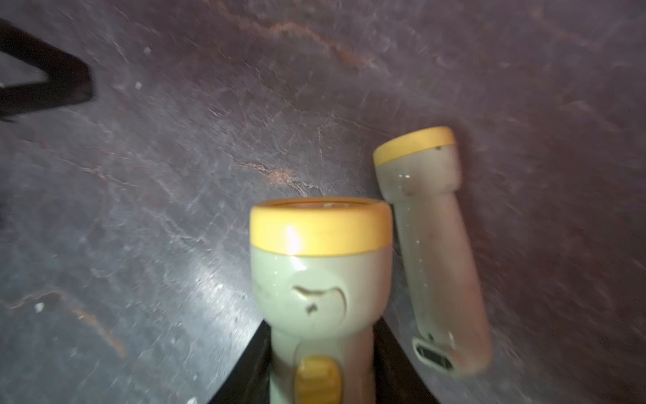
Operator: Determine whether the green flashlight near column 320, row 273 or point column 488, row 93 is closer to the camera.
Robot: The green flashlight near column 320, row 273.
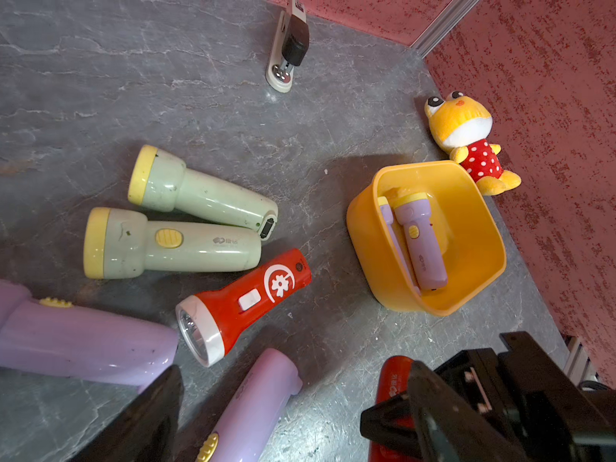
Operator: Determine whether point column 309, row 164 or the lilac flashlight near column 248, row 409 is closer to the camera.
Robot: The lilac flashlight near column 248, row 409.
